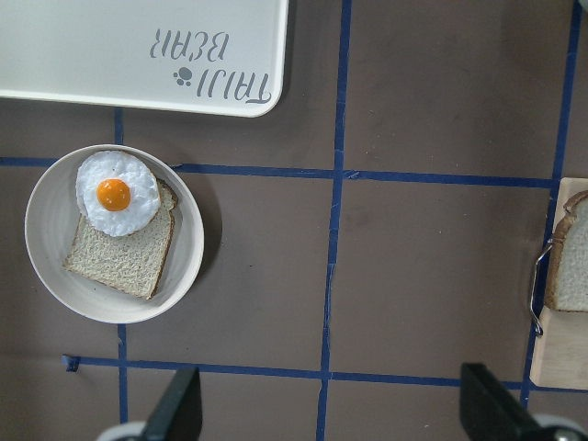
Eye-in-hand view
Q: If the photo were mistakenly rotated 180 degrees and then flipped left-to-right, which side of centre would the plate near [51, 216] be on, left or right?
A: left
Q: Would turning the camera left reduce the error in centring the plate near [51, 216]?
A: yes
